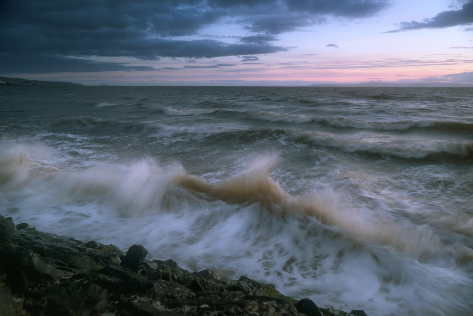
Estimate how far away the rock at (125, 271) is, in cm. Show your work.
Edges: (103, 267), (146, 279)
True size ≈ 36.2 cm
Size in the image = √((146 - 103)² + (279 - 267)²) = 45 px
Focal length ≈ 280 px
Depth = focal length × true size / size in the image = 280 × 36.2 / 45 = 225.2 cm
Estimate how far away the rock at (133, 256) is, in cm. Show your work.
Edges: (141, 245), (127, 267)
True size ≈ 25.7 cm
Size in the image = √((141 - 127)² + (267 - 245)²) = 26 px
Depth = focal length × true size / size in the image = 280 × 25.7 / 26 = 276.8 cm
